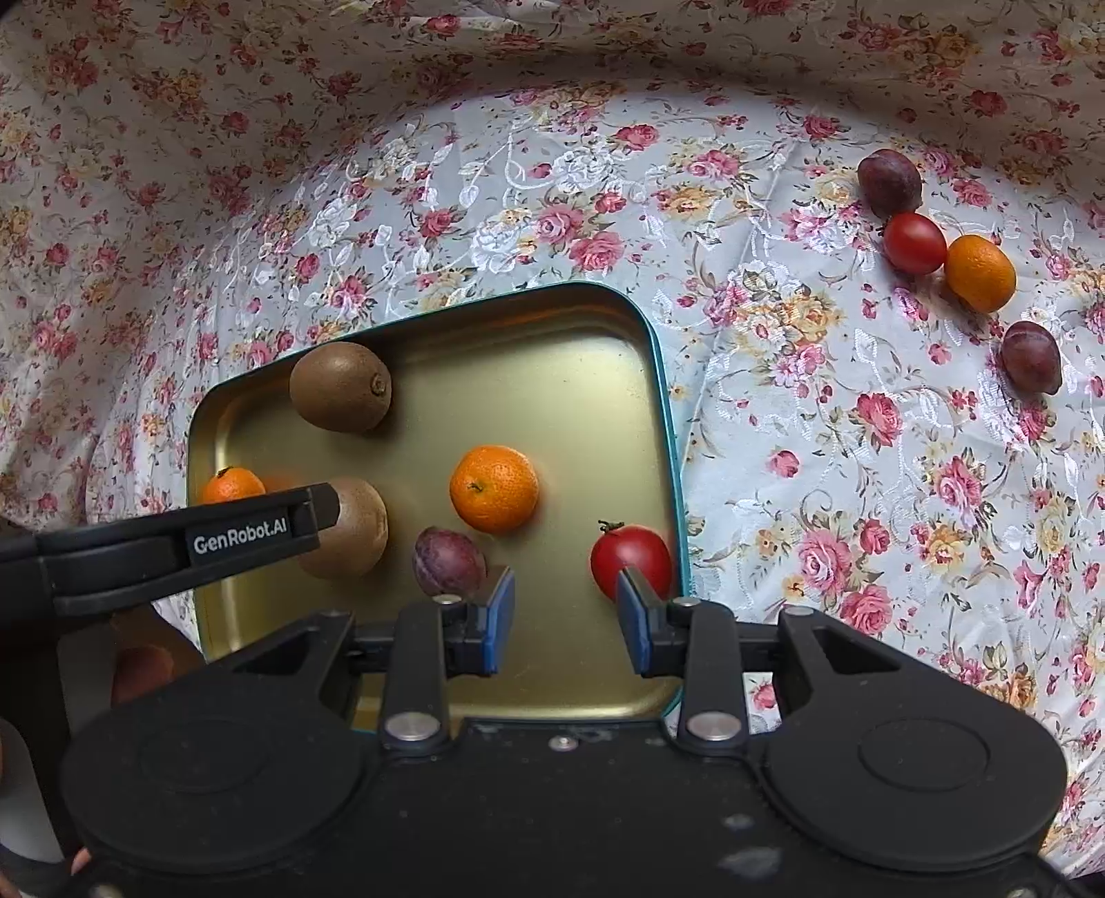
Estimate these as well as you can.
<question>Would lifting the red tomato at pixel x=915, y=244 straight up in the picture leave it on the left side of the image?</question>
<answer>no</answer>
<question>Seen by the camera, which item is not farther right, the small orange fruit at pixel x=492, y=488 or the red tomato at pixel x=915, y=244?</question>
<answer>the small orange fruit</answer>
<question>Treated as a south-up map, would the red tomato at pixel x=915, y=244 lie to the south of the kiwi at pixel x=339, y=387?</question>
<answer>yes</answer>
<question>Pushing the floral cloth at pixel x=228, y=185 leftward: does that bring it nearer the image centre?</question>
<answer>no</answer>
